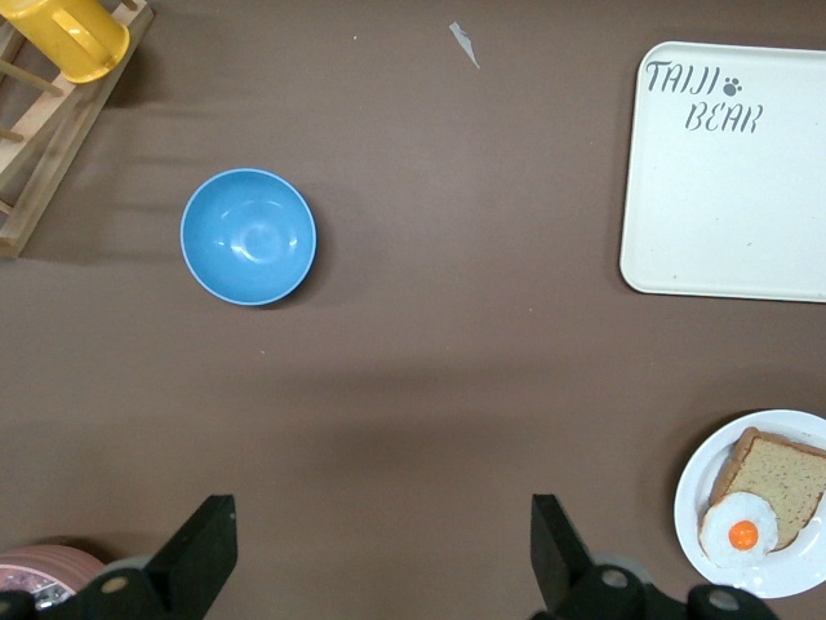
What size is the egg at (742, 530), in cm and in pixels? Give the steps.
Actual size ≈ 8.0 cm
Edges: (701, 530), (777, 530)
Apparent size = 777 - 701 = 76 px
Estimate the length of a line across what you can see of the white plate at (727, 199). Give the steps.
Actual size ≈ 26.7 cm
Edges: (722, 296), (735, 46)
Apparent size = sqrt((735 - 722)^2 + (296 - 46)^2) = 250 px
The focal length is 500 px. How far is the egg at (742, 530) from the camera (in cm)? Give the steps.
Depth = focal length * actual size / apparent size = 500 * 8.0 / 76 = 52.6 cm
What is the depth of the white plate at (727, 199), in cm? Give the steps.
Depth = focal length * actual size / apparent size = 500 * 26.7 / 250 = 53.4 cm
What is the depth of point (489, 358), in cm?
56.1
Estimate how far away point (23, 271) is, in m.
0.55
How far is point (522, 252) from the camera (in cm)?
55.1
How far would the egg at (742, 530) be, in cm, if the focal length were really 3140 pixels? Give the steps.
Depth = focal length * actual size / apparent size = 3140 * 8.0 / 76 = 330.5 cm
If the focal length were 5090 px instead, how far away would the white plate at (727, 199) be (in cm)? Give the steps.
Depth = focal length * actual size / apparent size = 5090 * 26.7 / 250 = 543.6 cm
